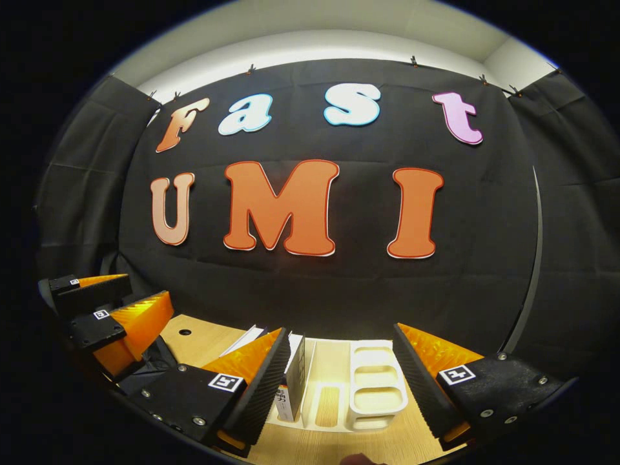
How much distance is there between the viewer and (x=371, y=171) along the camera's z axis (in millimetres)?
526

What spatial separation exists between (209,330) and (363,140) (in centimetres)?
93.3

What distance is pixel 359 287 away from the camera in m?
0.589

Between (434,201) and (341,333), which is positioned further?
(341,333)

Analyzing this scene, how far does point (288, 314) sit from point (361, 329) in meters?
0.260

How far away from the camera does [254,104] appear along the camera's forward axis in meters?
0.596

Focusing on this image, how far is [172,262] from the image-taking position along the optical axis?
715 mm

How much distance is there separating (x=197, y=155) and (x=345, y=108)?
546mm

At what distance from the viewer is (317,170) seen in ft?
1.806

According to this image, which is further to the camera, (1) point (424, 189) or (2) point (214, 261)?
(2) point (214, 261)

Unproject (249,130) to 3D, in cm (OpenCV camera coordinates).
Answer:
(-21.2, -38.8, 59.8)

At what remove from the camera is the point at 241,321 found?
701 millimetres

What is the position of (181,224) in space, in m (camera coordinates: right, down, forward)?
(-0.483, -0.037, 0.665)

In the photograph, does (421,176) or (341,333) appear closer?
(421,176)

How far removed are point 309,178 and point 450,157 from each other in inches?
17.22

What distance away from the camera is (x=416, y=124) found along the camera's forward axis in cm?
48.8

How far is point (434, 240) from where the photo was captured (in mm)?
523

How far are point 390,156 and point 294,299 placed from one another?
1.890 feet

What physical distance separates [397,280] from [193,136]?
942 mm

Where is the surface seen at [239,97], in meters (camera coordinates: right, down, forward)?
(-0.290, -0.588, 0.607)

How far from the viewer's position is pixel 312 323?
0.649 metres
